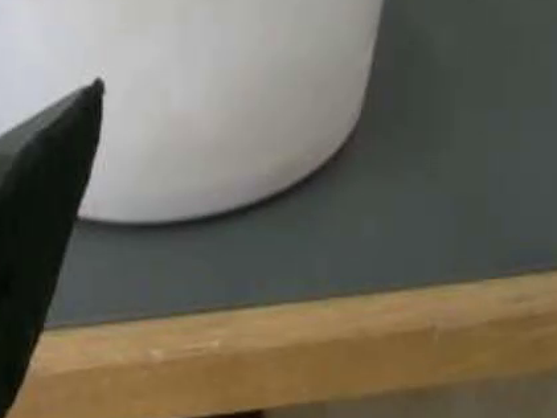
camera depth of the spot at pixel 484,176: 27.4 cm
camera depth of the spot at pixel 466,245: 24.5 cm
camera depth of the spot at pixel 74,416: 22.4 cm
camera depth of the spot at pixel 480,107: 31.2 cm
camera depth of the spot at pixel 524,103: 31.6 cm
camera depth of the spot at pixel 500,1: 40.4 cm
